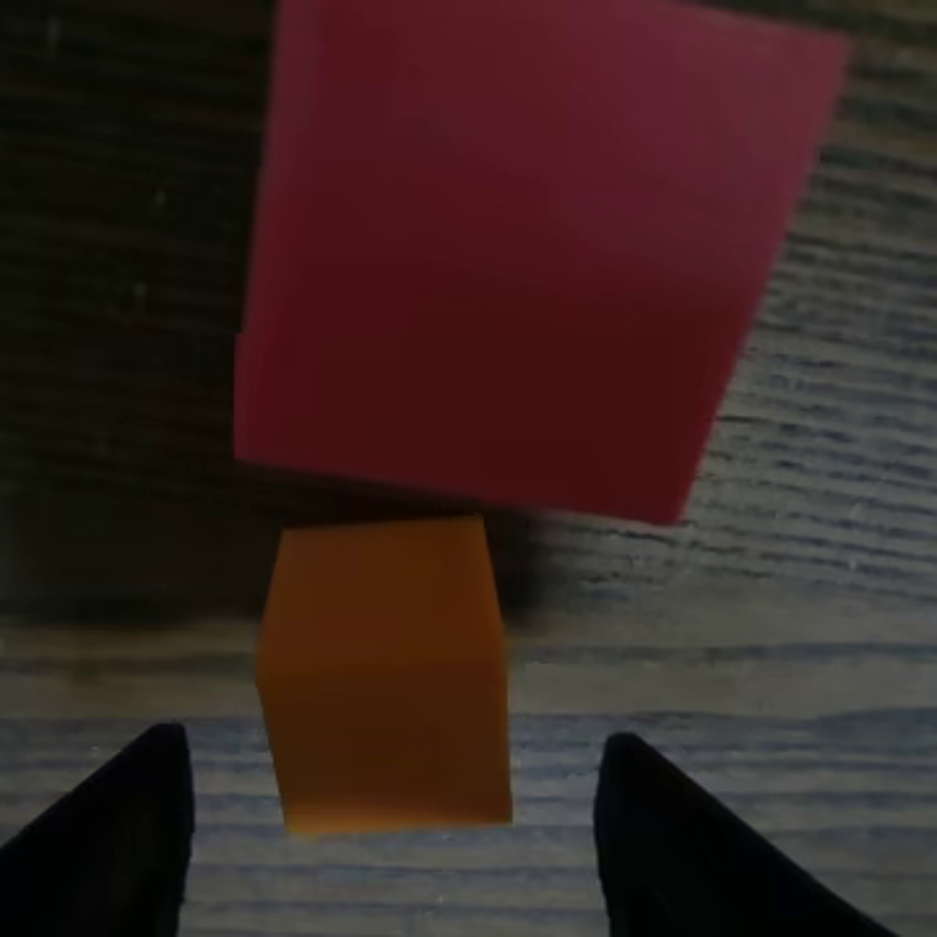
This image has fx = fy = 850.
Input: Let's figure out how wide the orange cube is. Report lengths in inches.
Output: Roughly 1.0 inches
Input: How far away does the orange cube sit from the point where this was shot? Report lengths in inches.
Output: Roughly 3.3 inches
